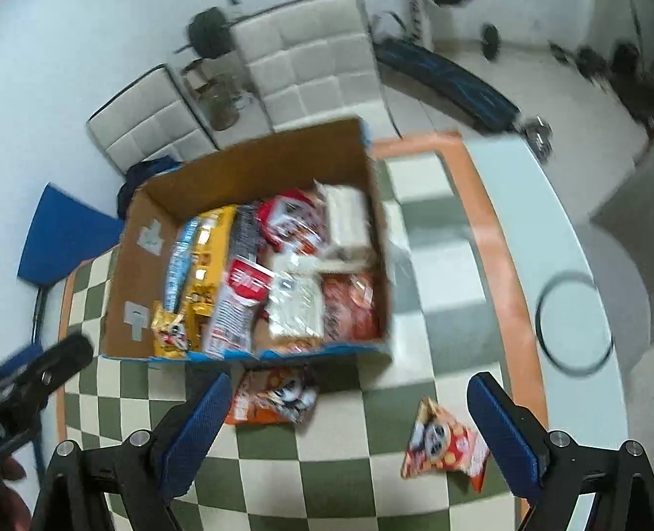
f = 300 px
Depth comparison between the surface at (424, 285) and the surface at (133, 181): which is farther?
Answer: The surface at (133, 181)
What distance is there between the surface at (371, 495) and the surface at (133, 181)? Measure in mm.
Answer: ~1175 millimeters
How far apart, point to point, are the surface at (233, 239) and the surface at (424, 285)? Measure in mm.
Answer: ~244 millimeters
